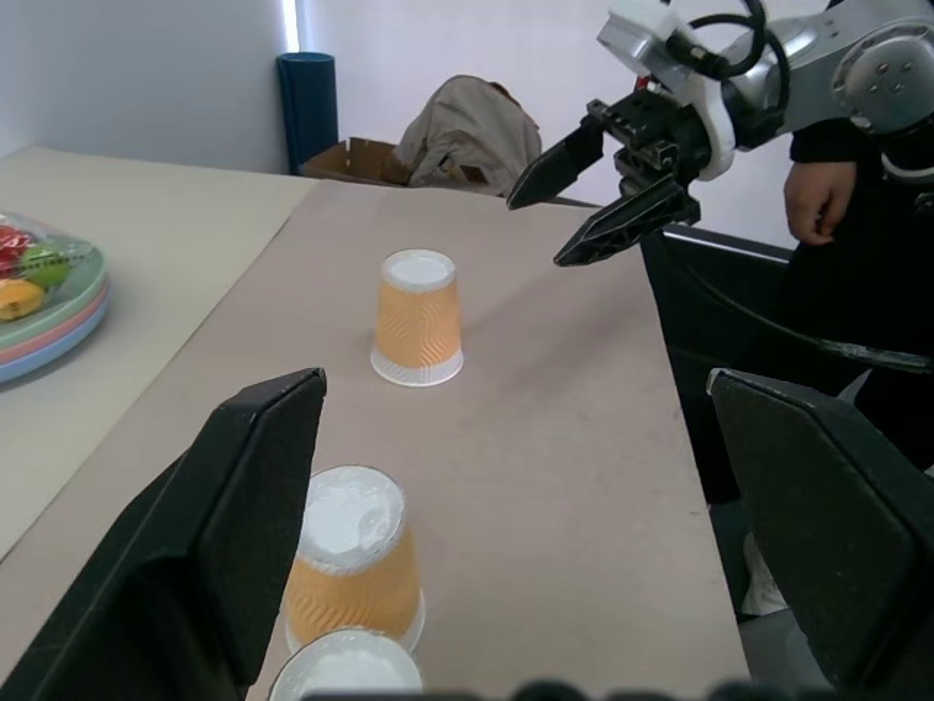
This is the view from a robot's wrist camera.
Judging from the image, the lone cup at pixel (419,317) is about 0.100 m long.
The lone cup at pixel (419,317) has a width of 0.061 m.
The camera is separated from the lone cup at pixel (419,317) by 0.404 m.
